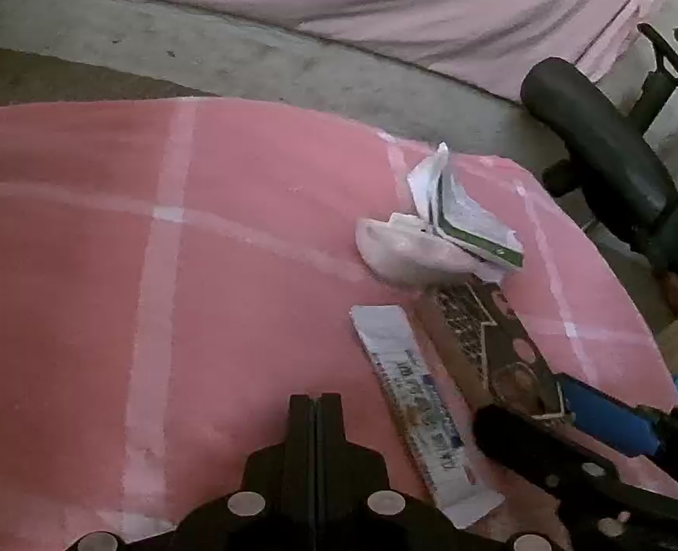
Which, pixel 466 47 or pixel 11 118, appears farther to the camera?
pixel 466 47

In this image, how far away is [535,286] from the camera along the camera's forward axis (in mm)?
241

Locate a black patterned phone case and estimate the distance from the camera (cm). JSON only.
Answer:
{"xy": [490, 338], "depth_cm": 18.5}

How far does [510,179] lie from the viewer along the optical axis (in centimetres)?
30.3

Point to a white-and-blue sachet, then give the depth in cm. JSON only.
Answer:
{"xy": [421, 400], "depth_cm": 14.8}

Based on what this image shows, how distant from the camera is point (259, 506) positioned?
7.5 cm

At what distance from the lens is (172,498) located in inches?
3.70

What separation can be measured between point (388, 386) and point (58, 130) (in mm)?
154

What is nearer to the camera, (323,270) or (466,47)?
(323,270)

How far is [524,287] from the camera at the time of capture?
0.234m

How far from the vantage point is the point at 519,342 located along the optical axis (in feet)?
0.631

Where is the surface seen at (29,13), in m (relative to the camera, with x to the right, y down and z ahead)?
(-0.668, -0.589, 0.762)

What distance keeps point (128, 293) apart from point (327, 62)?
3.349ft

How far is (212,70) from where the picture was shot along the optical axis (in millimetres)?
993

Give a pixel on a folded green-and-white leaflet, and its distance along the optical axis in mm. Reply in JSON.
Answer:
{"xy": [467, 222], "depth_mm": 227}

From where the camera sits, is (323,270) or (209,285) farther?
(323,270)

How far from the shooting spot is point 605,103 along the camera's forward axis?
2.531 ft

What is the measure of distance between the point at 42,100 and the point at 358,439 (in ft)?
3.223

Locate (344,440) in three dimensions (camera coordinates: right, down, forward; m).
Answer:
(0.001, 0.037, 0.101)

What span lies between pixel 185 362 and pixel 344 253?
0.082 m
